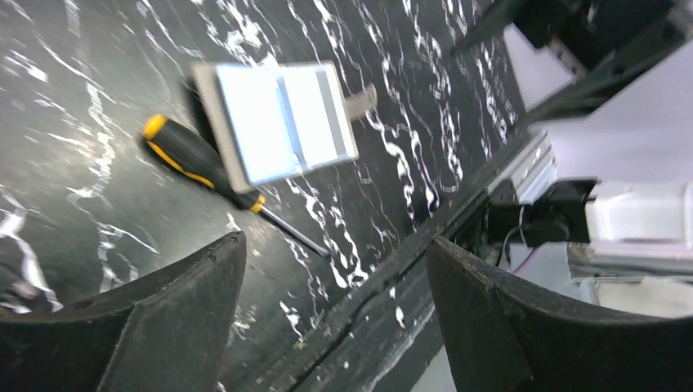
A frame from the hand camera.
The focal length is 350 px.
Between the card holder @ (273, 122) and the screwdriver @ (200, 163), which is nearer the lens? The screwdriver
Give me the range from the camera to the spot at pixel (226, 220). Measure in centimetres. 29.7 cm
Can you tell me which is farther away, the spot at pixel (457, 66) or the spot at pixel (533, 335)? The spot at pixel (457, 66)
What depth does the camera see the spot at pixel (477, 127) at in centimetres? 55.5 cm
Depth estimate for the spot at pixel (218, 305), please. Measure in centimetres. 11.8 cm
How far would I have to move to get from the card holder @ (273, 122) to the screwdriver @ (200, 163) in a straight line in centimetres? 7.5 cm
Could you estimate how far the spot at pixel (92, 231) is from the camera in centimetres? 23.8 cm
